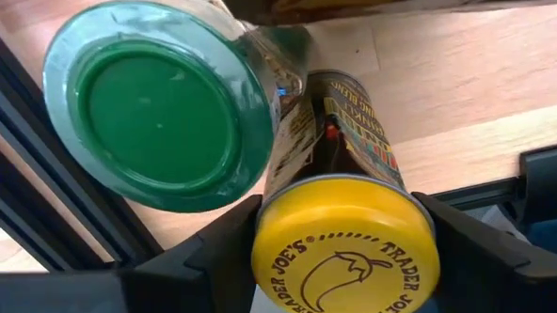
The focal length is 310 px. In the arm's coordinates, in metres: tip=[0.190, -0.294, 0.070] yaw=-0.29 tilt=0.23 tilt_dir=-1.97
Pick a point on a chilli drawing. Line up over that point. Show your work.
Chilli drawing: pixel (360, 263)
Where the gripper would land: (331, 208)
Offset right in the image ≈ 0.005 m
Offset up in the image ≈ 0.016 m, ignoring height (the point only appears below the landing spot because of the viewpoint)
Image right, in the arm's axes = (cos(yaw), sin(yaw)) = (cos(-0.29), sin(-0.29)) = (0.958, -0.286)
Image up, in the arm's axes = (-sin(yaw), cos(yaw)) = (0.286, 0.958)
Move = offset right · image right + offset up · image up = 0.005 · (0.958, -0.286) + 0.016 · (0.286, 0.958) = (0.009, 0.014) m
New position = tip + move = (0.190, -0.294) + (0.009, 0.014) = (0.199, -0.280) m
Distance to move = √(0.009² + 0.014²) = 0.017 m
Lined up before moving (within 0.02 m)? 0.017 < 0.02, so yes
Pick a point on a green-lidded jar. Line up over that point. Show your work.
Green-lidded jar: pixel (162, 95)
Where the gripper would land: (331, 208)
Offset right in the image ≈ -0.036 m
Offset up in the image ≈ 0.054 m
Image right, in the arm's axes = (cos(yaw), sin(yaw)) = (cos(-0.29), sin(-0.29)) = (0.958, -0.286)
Image up, in the arm's axes = (-sin(yaw), cos(yaw)) = (0.286, 0.958)
Move = offset right · image right + offset up · image up = -0.036 · (0.958, -0.286) + 0.054 · (0.286, 0.958) = (-0.019, 0.062) m
New position = tip + move = (0.190, -0.294) + (-0.019, 0.062) = (0.171, -0.232) m
Distance to move = √((-0.019)² + 0.062²) = 0.065 m
Lined up before moving (within 0.02 m)? 0.065 ≥ 0.02, so no
